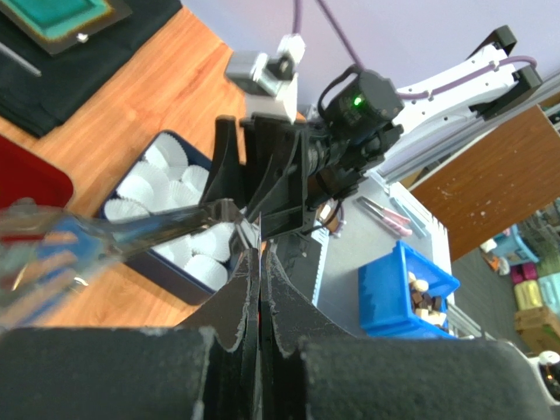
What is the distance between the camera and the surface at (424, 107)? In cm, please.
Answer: 48 cm
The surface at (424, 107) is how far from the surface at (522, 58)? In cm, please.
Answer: 14 cm
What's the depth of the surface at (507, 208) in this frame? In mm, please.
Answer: 2554 mm
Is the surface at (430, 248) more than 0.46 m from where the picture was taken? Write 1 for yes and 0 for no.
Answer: 1
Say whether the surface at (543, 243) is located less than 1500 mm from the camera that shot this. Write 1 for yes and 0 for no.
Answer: 0
